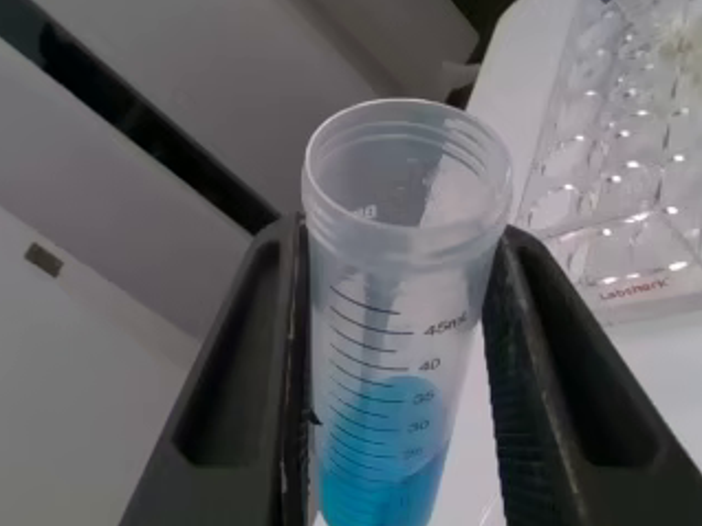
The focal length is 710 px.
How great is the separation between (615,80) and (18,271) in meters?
0.69

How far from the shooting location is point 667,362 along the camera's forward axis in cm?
34.5

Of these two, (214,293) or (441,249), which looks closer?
(441,249)

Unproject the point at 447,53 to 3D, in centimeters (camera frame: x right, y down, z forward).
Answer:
(30.9, -67.1, 230.5)

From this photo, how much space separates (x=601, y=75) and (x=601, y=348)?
0.37 m

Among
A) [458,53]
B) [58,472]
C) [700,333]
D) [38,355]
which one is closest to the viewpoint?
[700,333]

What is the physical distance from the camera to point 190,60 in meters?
1.51

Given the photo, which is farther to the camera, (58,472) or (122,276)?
(122,276)

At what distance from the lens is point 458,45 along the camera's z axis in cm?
233.3

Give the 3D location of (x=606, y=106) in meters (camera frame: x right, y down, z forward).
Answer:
(0.143, -0.088, 0.405)

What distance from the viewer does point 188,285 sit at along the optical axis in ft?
3.85

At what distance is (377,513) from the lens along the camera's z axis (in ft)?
0.50

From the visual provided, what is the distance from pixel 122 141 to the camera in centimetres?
106.4

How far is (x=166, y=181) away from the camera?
110.6 centimetres

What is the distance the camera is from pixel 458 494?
38.5 centimetres

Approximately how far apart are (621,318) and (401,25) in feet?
6.48

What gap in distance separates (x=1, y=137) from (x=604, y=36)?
85.7 cm

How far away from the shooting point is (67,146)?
1.04 m

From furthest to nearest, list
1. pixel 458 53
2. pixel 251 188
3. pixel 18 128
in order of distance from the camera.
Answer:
1. pixel 458 53
2. pixel 251 188
3. pixel 18 128

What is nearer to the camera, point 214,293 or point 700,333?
point 700,333

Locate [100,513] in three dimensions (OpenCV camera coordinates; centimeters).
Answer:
(-35.2, 35.2, 97.6)

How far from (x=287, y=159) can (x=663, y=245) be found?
136.3cm

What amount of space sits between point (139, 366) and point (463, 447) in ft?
1.97
